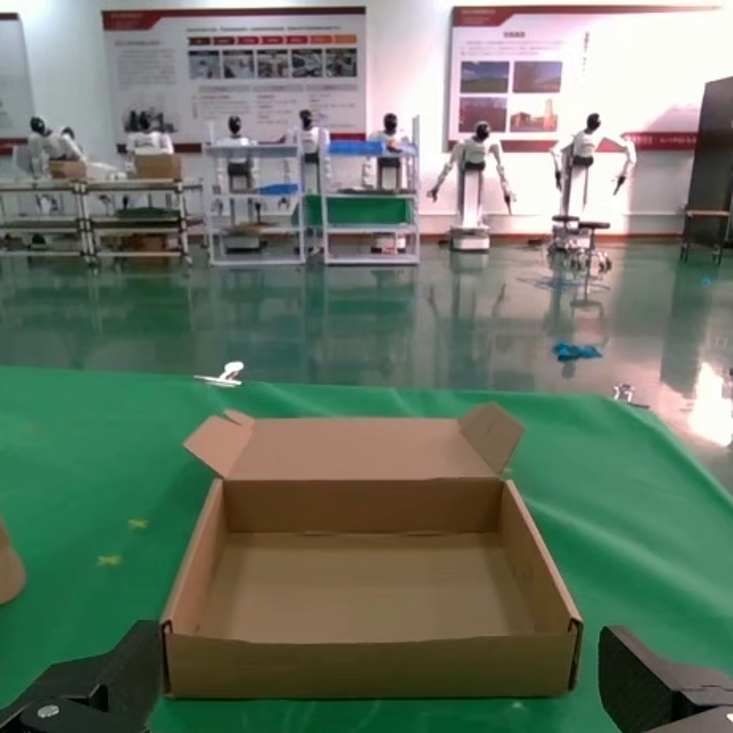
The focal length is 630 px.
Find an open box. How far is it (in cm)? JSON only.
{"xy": [374, 558], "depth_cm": 49.2}
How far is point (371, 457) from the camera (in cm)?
55.0
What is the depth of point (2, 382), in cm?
85.1
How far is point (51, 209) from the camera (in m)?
5.251
